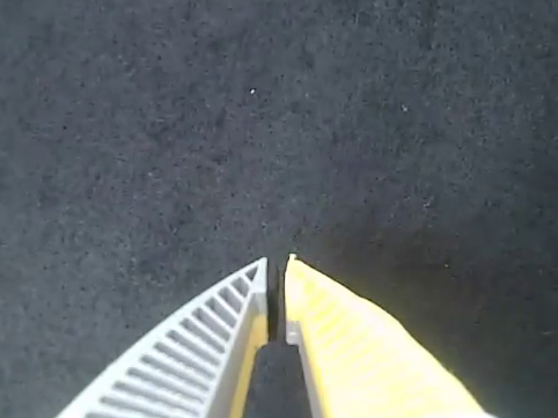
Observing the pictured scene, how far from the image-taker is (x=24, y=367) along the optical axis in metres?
0.162

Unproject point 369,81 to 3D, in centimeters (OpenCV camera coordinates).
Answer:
(2.7, -3.7, 15.3)

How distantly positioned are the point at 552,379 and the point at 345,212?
7.5 centimetres

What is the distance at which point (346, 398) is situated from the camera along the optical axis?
0.086m

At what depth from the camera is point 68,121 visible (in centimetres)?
16.0

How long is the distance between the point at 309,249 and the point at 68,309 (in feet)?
0.242

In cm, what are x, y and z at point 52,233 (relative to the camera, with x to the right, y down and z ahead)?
(-6.7, 0.7, 16.1)

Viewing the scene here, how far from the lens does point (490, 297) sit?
0.491ft

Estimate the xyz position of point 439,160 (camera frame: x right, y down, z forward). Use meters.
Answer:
(0.047, -0.014, 0.151)

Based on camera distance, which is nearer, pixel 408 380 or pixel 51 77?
pixel 408 380

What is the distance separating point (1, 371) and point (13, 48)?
97 millimetres

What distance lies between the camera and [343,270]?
15.3cm

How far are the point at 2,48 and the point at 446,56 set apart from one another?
0.133 metres

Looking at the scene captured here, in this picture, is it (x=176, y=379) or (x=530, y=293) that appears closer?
(x=176, y=379)

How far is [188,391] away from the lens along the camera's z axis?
0.088m

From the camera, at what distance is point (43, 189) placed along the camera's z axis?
16.1 centimetres

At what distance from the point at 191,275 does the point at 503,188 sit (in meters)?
0.094

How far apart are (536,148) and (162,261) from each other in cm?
11.4

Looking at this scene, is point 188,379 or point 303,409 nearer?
point 188,379

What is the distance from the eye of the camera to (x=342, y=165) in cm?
15.3

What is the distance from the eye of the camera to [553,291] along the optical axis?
5.84 inches
